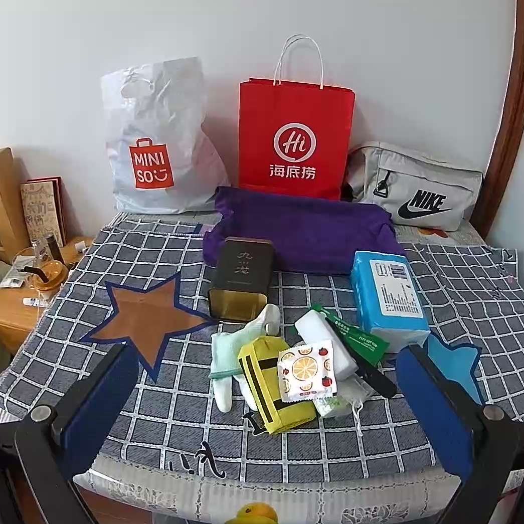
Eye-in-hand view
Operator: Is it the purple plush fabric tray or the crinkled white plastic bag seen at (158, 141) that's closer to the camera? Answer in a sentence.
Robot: The crinkled white plastic bag sits closer.
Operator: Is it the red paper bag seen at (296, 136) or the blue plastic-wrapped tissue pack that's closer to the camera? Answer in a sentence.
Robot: The blue plastic-wrapped tissue pack sits closer.
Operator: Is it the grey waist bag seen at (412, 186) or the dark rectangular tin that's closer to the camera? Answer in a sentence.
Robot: The dark rectangular tin sits closer.
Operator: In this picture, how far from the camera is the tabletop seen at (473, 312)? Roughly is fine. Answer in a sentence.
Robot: It's about 454 millimeters away.
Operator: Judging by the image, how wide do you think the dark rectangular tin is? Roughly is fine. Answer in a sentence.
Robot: It's about 77 millimeters across.
